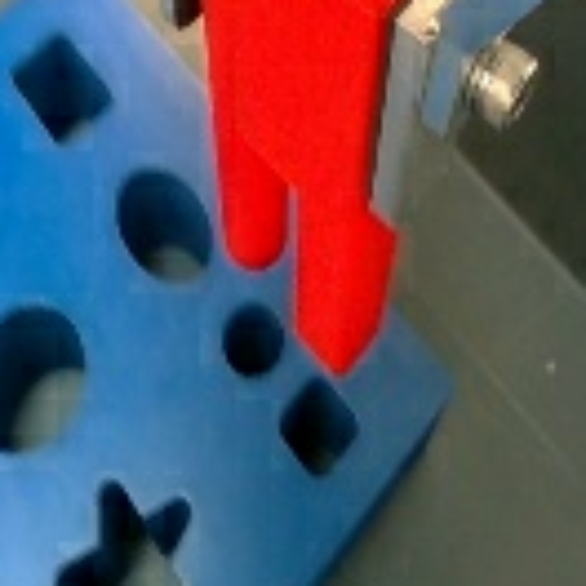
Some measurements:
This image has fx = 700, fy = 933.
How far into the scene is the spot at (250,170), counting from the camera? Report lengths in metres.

Estimated at 0.170 metres.

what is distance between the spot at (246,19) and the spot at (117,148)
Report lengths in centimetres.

About 16.6 centimetres.

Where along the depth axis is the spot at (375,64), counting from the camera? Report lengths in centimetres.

I'd estimate 11.1 centimetres.

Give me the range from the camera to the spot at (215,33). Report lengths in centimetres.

Its depth is about 14.2 centimetres.

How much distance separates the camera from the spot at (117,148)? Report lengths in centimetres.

The depth is 28.4 centimetres.

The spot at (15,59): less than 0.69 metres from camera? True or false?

true

